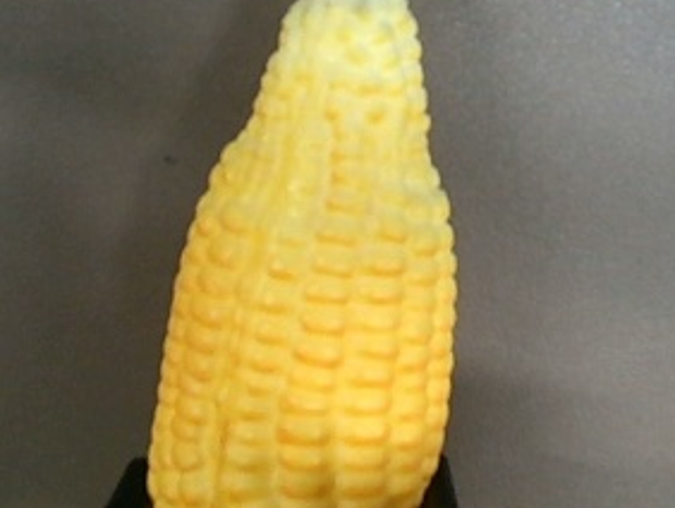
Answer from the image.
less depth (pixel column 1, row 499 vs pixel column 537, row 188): Pixel column 537, row 188
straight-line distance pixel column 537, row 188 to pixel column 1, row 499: 110mm
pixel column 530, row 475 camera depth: 168mm
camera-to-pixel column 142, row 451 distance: 169mm
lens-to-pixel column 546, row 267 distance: 154mm
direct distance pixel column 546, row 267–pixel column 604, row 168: 19mm
